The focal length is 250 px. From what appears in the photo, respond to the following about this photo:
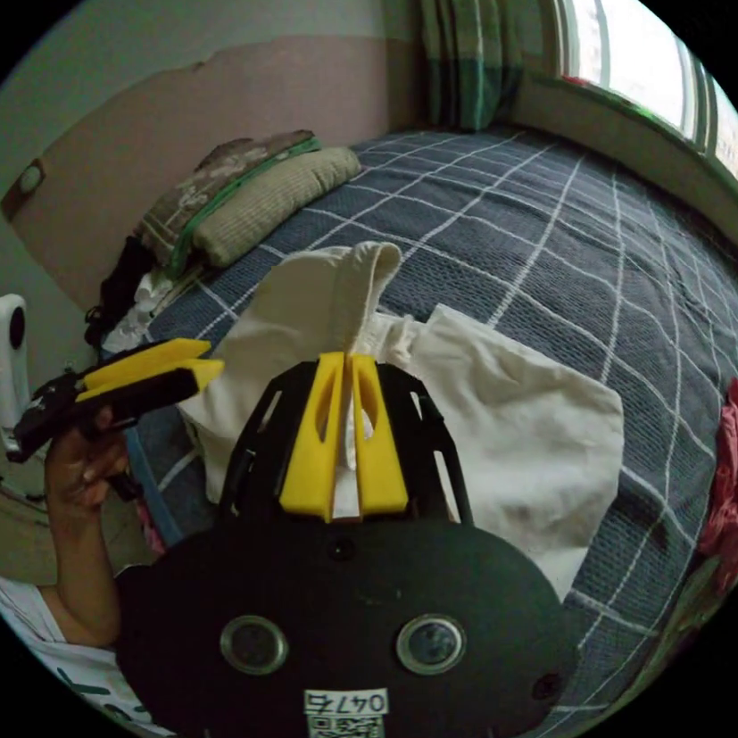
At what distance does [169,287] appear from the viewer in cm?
45.1

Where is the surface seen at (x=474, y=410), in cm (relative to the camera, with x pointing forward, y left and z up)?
(25.7, -11.4, -4.5)

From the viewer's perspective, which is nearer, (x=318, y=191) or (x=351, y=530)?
(x=351, y=530)

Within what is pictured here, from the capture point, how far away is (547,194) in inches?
19.15

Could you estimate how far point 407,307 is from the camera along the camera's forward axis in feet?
1.14

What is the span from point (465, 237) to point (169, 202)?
2.308 ft

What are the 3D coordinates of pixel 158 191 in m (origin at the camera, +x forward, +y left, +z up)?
(0.481, 0.656, 0.549)

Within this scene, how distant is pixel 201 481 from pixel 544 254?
0.66 metres

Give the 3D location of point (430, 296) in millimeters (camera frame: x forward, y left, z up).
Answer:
(353, -92, 105)

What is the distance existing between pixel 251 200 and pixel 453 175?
1.834ft

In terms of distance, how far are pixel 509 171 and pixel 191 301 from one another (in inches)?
38.24

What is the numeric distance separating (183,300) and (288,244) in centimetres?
26.9

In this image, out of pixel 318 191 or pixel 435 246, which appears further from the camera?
pixel 318 191

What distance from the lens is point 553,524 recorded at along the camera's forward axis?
0.601 feet

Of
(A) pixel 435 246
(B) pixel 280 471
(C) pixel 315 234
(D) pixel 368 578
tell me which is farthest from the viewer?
(C) pixel 315 234

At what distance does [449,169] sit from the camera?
0.60m

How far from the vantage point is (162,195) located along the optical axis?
438mm

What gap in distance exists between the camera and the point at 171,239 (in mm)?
409

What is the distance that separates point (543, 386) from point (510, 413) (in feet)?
0.17

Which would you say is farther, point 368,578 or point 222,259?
point 222,259

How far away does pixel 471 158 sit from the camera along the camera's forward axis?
0.64m

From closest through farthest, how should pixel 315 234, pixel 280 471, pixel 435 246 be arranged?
pixel 280 471 → pixel 435 246 → pixel 315 234

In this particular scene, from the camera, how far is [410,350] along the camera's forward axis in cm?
29.5
